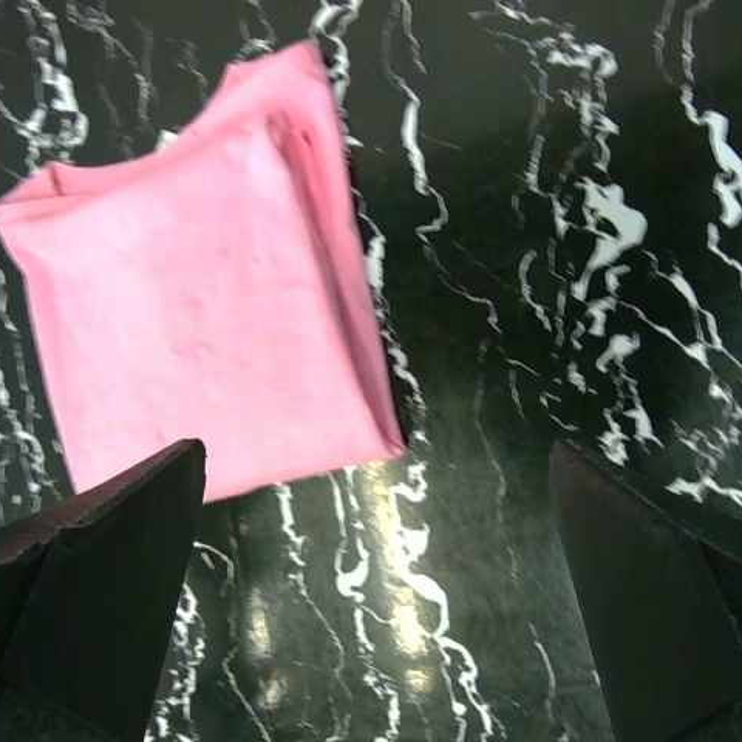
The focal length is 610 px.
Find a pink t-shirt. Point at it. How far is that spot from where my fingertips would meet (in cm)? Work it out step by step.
Where the fingertips would meet: pixel (374, 456), depth ≈ 14.9 cm
Pink t-shirt: pixel (195, 269), depth ≈ 33.7 cm
Ahead = object depth - fingertip depth = 33.7 - 14.9 = 18.8 cm
Right of the fingertips ≈ -10.2 cm
Down from the fingertips ≈ -8.0 cm
Distance = sqrt(ahead^2 + right^2 + down^2) = sqrt(18.8^2 + (-10.2)^2 + (-8.0)^2) = 22.8 cm
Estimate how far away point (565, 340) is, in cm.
30.6
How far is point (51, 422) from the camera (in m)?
0.42
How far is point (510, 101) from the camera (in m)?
0.31
